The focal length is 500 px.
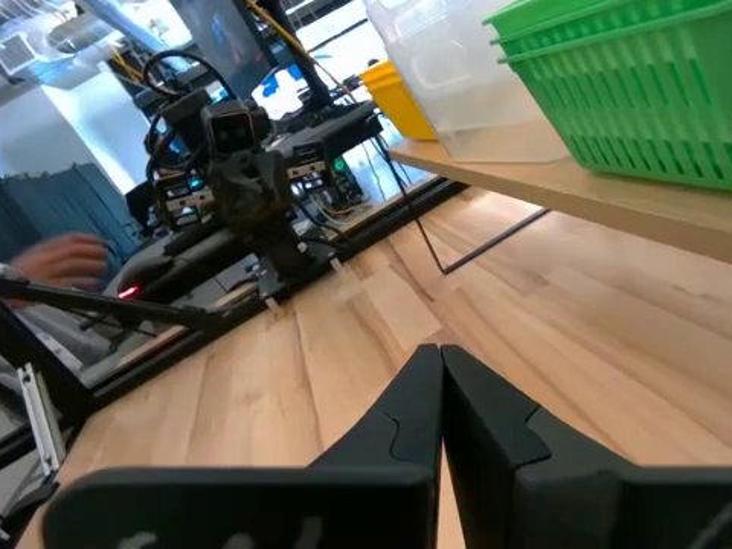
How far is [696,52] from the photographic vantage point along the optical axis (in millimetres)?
112

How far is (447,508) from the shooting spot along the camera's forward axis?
283mm

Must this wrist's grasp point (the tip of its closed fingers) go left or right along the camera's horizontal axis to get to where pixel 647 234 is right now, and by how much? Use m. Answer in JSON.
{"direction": "right", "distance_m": 0.078}

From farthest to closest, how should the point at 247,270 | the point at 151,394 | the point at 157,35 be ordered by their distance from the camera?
the point at 157,35 > the point at 247,270 > the point at 151,394

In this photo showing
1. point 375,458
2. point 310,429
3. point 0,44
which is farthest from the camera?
point 0,44

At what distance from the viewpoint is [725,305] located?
0.302 metres

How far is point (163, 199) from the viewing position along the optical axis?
52.0 cm

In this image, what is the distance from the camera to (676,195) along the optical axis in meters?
0.152

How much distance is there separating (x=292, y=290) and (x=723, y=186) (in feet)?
2.049

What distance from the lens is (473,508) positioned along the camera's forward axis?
7.8 cm

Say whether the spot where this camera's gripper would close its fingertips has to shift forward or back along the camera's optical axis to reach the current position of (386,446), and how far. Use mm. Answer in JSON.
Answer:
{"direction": "back", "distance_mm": 46}

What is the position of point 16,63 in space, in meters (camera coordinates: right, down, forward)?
(-2.702, -1.637, 3.992)

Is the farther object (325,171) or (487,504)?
(325,171)

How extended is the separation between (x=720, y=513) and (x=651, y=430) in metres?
0.267

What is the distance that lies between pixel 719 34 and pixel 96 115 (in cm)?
538.7

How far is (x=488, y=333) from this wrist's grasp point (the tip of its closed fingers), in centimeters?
31.4

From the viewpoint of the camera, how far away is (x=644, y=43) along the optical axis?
0.405 ft

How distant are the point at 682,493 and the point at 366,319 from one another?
51.4cm

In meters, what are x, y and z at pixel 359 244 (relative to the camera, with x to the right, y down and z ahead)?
(-0.009, -0.044, 0.744)

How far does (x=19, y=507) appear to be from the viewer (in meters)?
0.570

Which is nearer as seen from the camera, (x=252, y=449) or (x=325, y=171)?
(x=252, y=449)

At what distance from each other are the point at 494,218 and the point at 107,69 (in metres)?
5.186

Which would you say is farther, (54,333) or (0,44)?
(0,44)

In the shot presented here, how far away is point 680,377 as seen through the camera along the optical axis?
275mm

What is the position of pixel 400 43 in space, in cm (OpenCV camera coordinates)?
(2.0, -13.2, 28.1)

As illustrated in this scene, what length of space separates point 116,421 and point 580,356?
589 millimetres

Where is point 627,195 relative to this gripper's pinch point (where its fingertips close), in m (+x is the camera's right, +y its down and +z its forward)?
(0.075, -0.047, 0.061)
